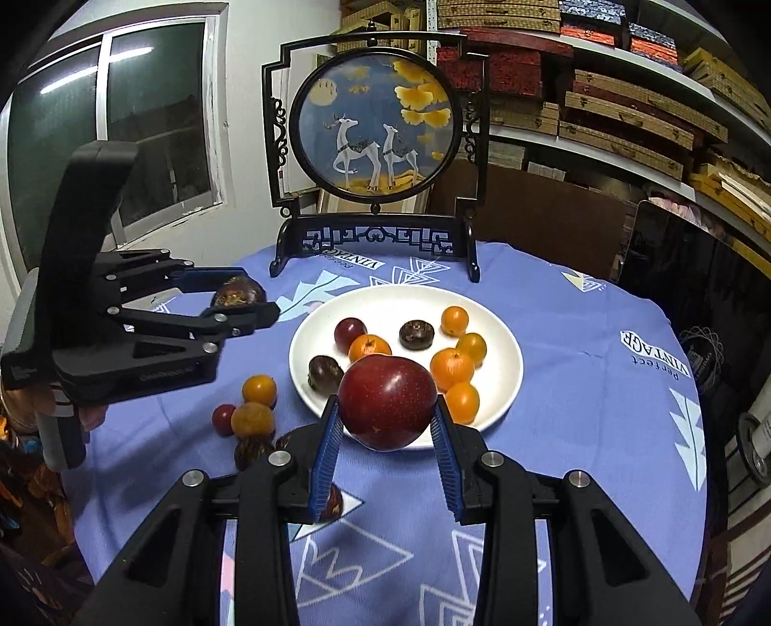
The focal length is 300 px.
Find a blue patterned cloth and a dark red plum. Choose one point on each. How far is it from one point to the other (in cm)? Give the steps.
Blue patterned cloth: at (602, 376), depth ≈ 30.7 cm
Dark red plum: at (388, 402), depth ≈ 9.9 cm
Offset across the image ≈ 27.9 cm
Depth offset = 30.7 - 9.9 = 20.8 cm
Straight-line distance = √(offset across the image² + depth offset²) = √(27.9² + 20.8²) = 34.8 cm
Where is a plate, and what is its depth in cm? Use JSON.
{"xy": [501, 385], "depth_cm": 28.9}
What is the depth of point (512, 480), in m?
0.063
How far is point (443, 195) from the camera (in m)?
1.200
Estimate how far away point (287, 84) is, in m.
1.047
